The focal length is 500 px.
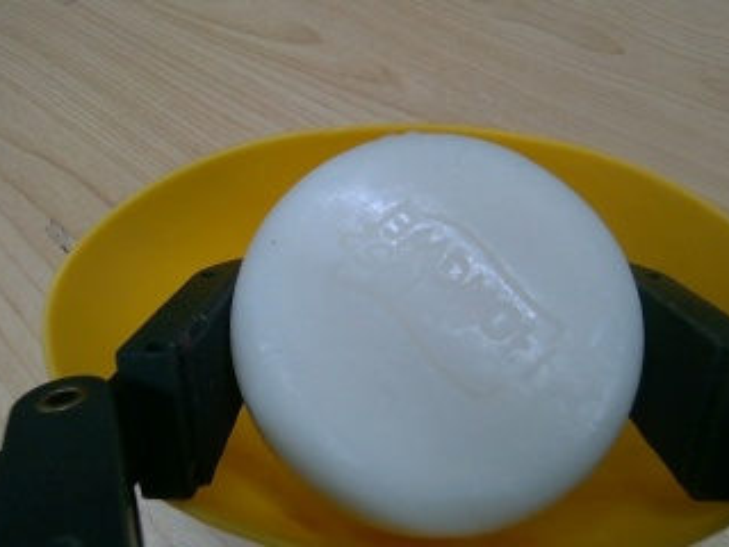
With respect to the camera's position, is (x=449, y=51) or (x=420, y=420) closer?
(x=420, y=420)

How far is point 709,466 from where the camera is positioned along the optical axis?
6.7 cm

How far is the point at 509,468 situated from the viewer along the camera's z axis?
0.062 m

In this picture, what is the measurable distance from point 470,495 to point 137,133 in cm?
16.6

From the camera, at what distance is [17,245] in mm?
160

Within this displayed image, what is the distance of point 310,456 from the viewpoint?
6.5 centimetres

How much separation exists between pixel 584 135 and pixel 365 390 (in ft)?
0.442

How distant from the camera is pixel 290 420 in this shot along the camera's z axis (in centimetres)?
6.6

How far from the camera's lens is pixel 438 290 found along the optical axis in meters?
0.068

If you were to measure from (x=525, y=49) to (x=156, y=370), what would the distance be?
17.2cm

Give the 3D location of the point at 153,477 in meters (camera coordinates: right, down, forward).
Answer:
(-0.029, 0.028, 0.069)

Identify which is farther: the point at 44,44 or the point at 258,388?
the point at 44,44

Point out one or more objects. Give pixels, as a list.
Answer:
- yellow dish [128,263]

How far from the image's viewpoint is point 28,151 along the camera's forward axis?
176mm

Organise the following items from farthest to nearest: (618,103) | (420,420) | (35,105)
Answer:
(35,105) > (618,103) > (420,420)

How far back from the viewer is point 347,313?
6.9 centimetres

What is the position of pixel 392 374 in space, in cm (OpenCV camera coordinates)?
(0.4, 1.3, 6.6)
